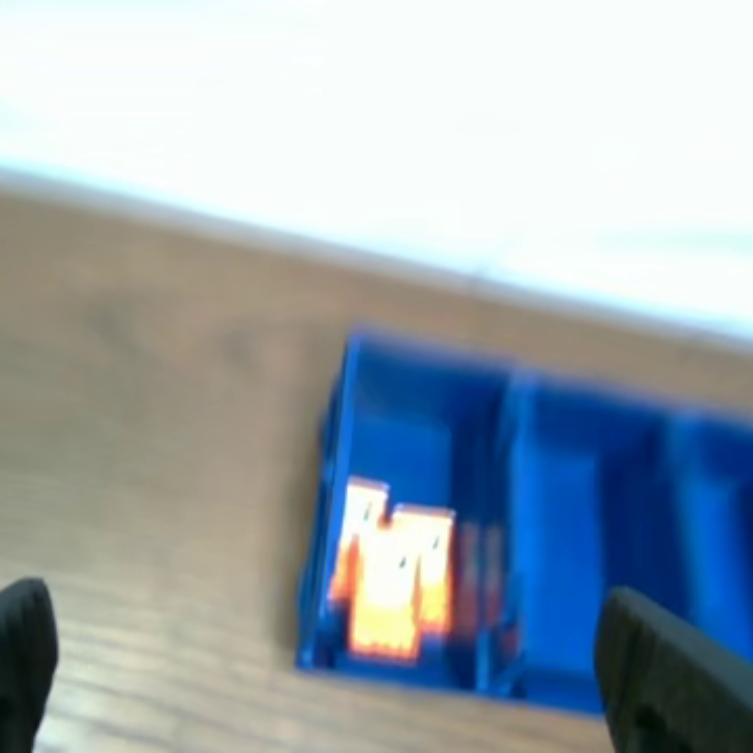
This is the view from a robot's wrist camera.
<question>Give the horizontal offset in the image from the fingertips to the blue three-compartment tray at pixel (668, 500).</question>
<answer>Right by 0.178 m</answer>
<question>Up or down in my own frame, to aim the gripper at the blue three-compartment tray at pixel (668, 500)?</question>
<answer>Down</answer>
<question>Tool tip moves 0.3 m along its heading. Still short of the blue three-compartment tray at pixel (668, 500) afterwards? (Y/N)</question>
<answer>N</answer>
